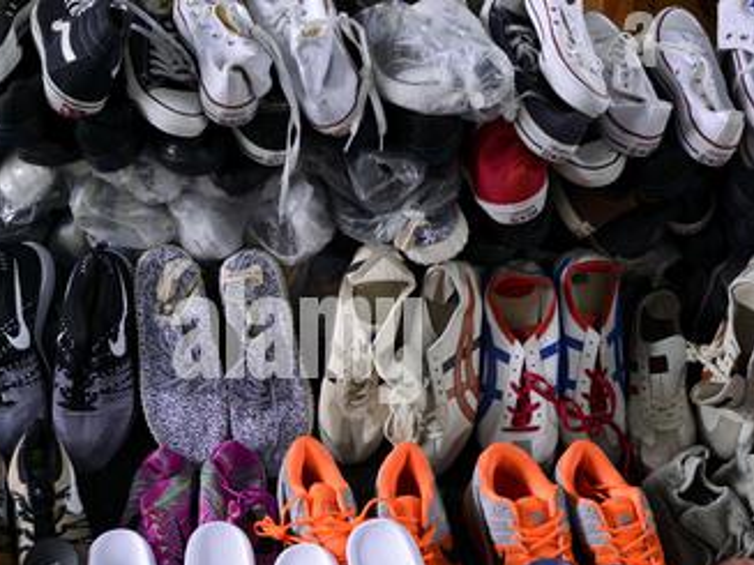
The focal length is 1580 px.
Let's figure out how wide the grey sneaker at (93, 363) is. Give it in m.
around 0.08 metres
Longest visible extent of the white canvas sneaker at (360, 353) in m?
around 0.25 metres
What's your best estimate of how long the grey sneaker at (93, 363) is in m?
around 0.26 metres
